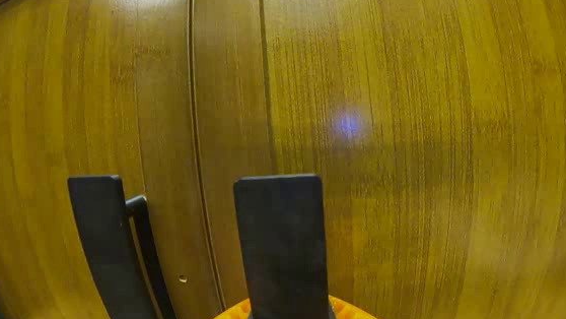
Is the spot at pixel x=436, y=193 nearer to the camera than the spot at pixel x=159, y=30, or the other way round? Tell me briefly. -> That would be the spot at pixel x=159, y=30.
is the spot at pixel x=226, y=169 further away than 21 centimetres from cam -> no
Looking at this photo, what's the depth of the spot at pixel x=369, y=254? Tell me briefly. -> 18.6 centimetres from the camera.
